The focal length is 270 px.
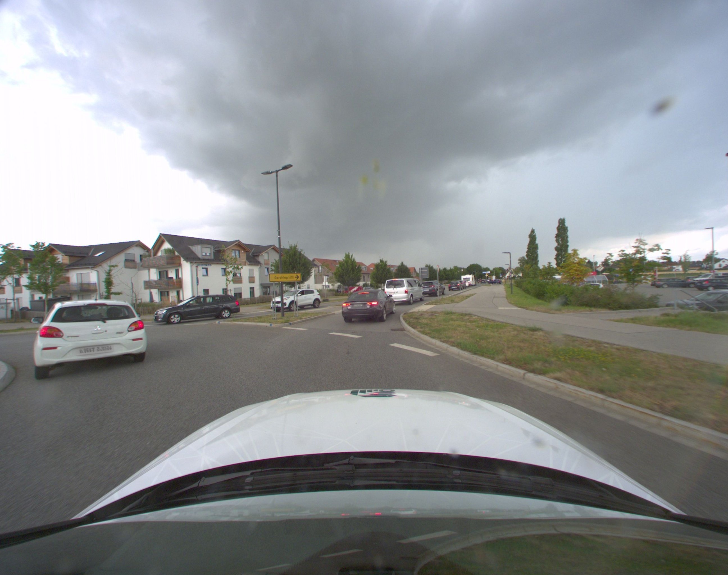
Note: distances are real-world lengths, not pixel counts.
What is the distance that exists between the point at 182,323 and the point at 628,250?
25439 millimetres

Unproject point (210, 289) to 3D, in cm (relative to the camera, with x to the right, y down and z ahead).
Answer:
(-2167, 44, 3730)

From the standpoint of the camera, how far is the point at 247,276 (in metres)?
42.0

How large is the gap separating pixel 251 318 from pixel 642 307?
18798 mm

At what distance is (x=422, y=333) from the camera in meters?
8.00

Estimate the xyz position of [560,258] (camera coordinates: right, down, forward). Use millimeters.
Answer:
(52493, -7375, 74698)

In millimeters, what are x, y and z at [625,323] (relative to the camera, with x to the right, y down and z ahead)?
(7876, 1143, 8371)

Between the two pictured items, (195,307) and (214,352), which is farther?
(195,307)

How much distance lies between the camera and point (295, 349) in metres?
6.90

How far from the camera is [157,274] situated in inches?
1515

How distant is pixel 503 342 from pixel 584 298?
11.4 metres

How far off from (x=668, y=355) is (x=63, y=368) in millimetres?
10907

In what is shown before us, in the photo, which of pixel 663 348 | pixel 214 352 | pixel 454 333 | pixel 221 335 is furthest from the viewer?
pixel 221 335

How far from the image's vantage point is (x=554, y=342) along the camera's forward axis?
604 cm

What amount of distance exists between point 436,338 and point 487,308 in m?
8.13

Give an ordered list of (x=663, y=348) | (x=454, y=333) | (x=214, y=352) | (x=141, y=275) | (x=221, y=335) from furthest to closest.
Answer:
(x=141, y=275)
(x=221, y=335)
(x=454, y=333)
(x=214, y=352)
(x=663, y=348)

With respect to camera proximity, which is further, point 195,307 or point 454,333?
point 195,307

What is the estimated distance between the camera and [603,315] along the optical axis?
35.6 feet

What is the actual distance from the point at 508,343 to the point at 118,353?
8.27m

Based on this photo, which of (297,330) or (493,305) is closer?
(297,330)

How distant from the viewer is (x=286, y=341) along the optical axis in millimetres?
8072

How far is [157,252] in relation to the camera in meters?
38.2

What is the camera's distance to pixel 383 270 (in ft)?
172
